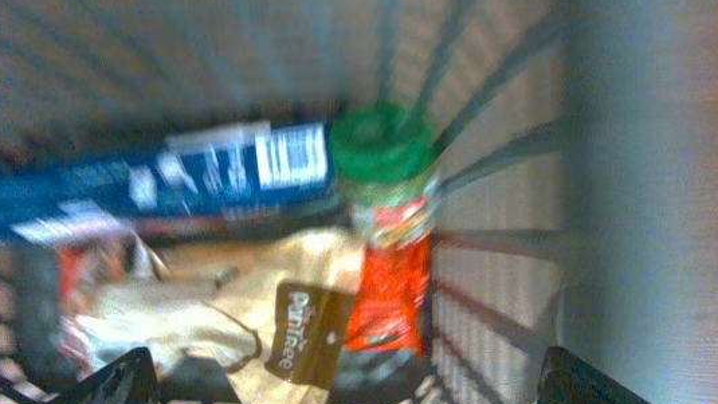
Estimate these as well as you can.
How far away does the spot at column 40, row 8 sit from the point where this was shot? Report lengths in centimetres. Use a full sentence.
The distance from the camera to the spot at column 40, row 8 is 42.7 centimetres.

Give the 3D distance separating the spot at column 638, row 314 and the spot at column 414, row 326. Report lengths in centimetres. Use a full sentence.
As the crow flies, the spot at column 638, row 314 to the spot at column 414, row 326 is 19.4 centimetres.

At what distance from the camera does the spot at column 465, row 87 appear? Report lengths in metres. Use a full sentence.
The spot at column 465, row 87 lies at roughly 0.391 metres from the camera.

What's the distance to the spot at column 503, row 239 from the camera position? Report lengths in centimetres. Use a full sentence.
From the viewpoint of this photo, the spot at column 503, row 239 is 37.8 centimetres away.

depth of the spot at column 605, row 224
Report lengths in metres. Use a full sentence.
The z-distance from the camera to the spot at column 605, row 224 is 0.372 metres.

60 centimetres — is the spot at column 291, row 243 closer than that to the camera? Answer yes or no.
Yes.

